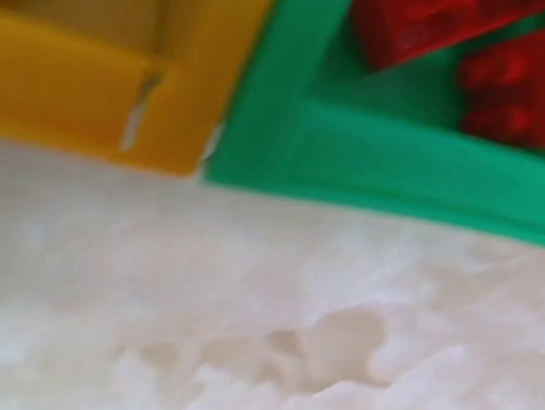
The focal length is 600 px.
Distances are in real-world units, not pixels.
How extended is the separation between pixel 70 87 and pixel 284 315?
0.296 ft

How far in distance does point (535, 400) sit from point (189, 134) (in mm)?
168

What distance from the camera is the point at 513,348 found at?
0.681 ft

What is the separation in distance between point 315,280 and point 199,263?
0.117 feet

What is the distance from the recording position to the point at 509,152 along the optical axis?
147 millimetres

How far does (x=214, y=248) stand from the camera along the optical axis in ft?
0.56

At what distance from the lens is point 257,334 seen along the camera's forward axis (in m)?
0.18

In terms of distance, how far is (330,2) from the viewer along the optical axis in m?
0.10

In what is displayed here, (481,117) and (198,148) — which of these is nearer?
(198,148)

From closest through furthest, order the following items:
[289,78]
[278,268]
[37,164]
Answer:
[289,78]
[37,164]
[278,268]

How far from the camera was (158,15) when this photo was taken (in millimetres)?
162

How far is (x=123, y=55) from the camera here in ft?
0.39

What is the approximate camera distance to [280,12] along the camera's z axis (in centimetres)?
10.6

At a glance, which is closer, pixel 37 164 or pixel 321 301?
pixel 37 164

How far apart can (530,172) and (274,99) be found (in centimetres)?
7.4

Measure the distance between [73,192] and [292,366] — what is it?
0.261 ft

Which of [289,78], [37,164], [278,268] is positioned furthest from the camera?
[278,268]

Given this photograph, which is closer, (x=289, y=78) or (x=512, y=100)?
(x=289, y=78)

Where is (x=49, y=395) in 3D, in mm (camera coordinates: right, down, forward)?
(-58, 50, 158)

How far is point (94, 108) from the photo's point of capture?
0.407ft

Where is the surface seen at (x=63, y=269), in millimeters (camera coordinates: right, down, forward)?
(-53, 17, 159)

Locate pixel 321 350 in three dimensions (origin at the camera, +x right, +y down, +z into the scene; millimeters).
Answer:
(15, 45, 182)

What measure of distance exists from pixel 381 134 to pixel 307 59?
0.03 m
